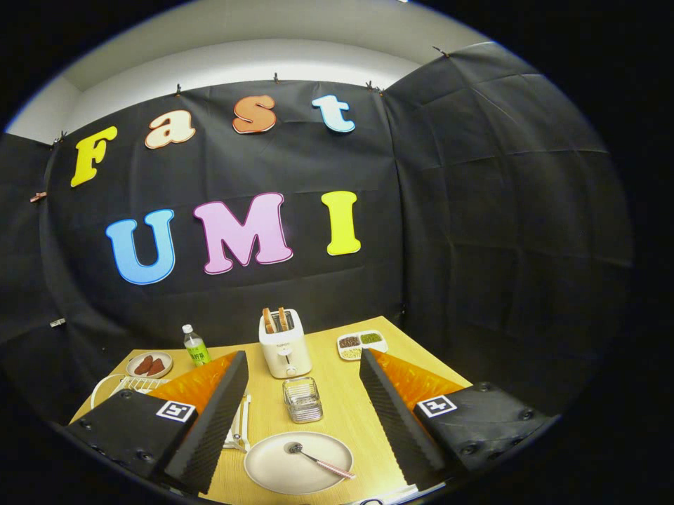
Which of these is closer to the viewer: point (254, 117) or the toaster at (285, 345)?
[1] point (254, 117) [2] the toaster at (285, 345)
2
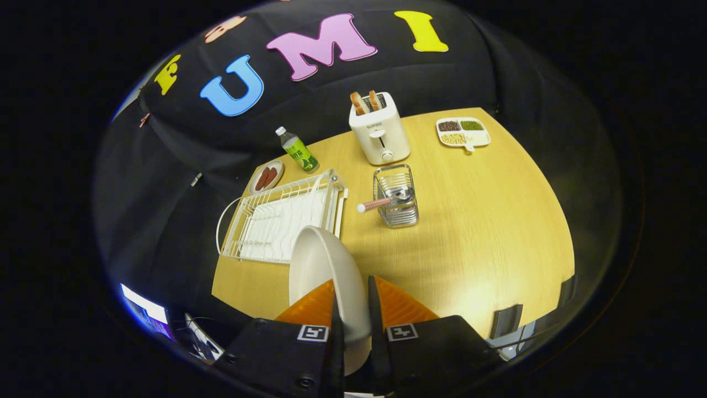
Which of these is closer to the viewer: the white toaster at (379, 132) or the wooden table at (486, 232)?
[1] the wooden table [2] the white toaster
1
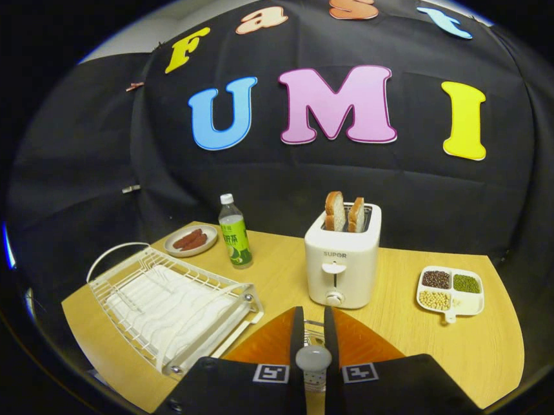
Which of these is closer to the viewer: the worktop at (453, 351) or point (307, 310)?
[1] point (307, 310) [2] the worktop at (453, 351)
2
